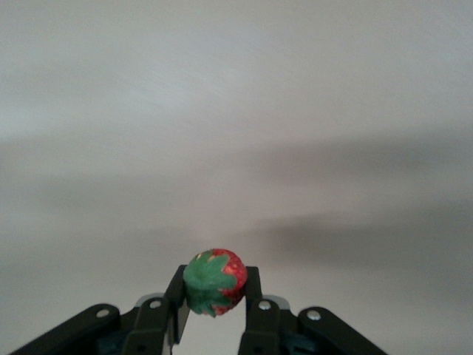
grip width for the strawberry:
1in
the strawberry depth from viewpoint:
5in
